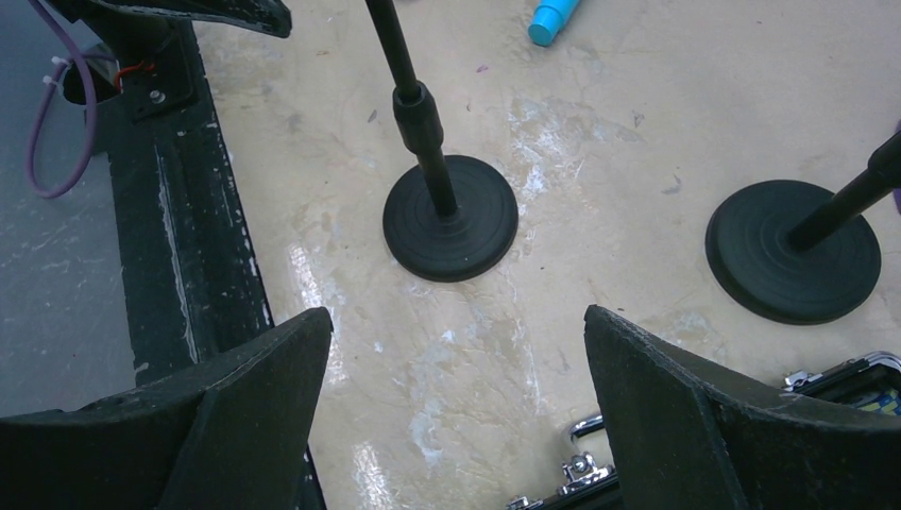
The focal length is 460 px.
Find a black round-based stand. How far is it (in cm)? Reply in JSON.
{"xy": [793, 244], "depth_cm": 31.8}
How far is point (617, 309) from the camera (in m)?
0.336
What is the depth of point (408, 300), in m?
0.360
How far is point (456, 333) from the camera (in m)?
0.345
